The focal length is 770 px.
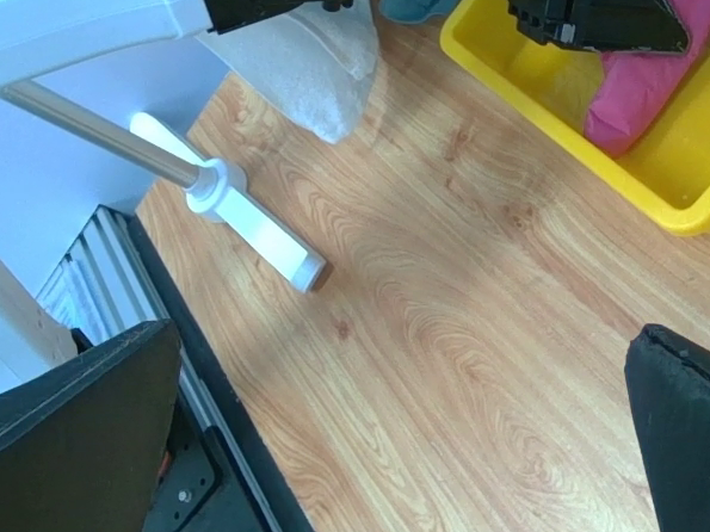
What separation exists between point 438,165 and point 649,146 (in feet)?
0.554

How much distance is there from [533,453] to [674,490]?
1.212ft

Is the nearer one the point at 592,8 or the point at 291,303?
the point at 592,8

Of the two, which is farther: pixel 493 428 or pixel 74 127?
pixel 74 127

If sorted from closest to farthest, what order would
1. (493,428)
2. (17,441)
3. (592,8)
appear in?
1. (17,441)
2. (592,8)
3. (493,428)

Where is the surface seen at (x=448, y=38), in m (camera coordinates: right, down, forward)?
(0.066, -0.160, 0.534)

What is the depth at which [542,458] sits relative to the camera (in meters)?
0.471

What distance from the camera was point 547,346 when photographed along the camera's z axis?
0.489m

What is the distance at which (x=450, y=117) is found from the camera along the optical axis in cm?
59.8

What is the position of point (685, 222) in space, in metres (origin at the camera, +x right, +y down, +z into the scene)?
(0.170, -0.022, 0.384)

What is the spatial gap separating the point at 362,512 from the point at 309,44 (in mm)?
339

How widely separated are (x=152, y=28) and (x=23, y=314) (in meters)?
0.245

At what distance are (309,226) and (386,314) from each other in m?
0.127

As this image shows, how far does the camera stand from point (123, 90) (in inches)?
33.32

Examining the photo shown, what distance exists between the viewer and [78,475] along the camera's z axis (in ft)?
0.361

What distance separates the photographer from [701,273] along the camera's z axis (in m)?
0.435

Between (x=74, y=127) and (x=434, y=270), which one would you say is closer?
(x=434, y=270)

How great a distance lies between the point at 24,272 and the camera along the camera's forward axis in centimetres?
95.0

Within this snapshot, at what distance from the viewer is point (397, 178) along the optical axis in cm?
61.6

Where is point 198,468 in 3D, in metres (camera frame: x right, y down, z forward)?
(-0.132, 0.172, 0.668)

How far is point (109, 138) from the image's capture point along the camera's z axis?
2.187 feet

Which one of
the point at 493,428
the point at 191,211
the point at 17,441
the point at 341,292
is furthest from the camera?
the point at 191,211

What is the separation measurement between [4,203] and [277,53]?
0.477m
